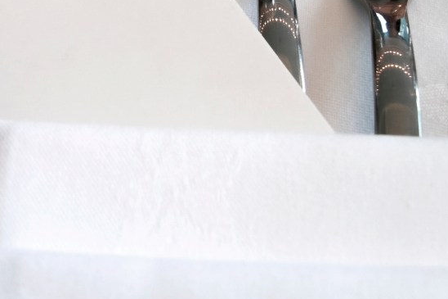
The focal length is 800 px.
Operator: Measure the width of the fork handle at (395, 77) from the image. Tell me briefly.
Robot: The true width of the fork handle at (395, 77) is 1.0 cm.
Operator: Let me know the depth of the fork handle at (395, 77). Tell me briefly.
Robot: The range from the camera to the fork handle at (395, 77) is 19.1 cm.
